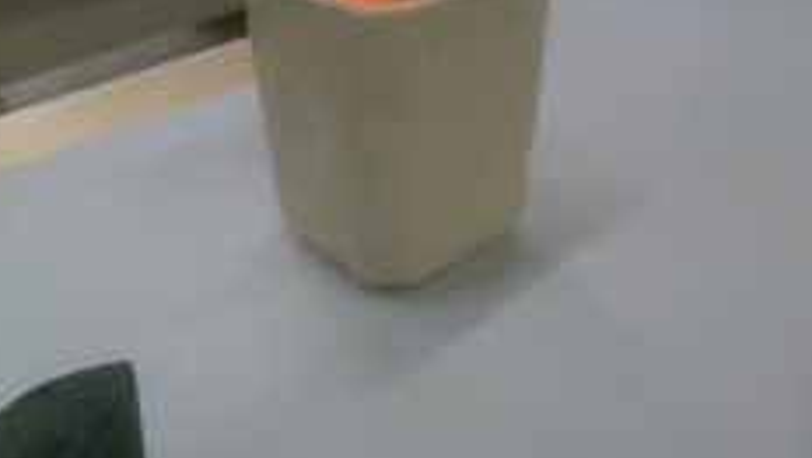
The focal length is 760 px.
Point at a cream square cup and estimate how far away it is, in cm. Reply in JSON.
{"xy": [397, 82], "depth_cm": 22.2}
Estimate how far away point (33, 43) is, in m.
1.381
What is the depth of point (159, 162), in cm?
35.5
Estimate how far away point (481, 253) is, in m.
0.303
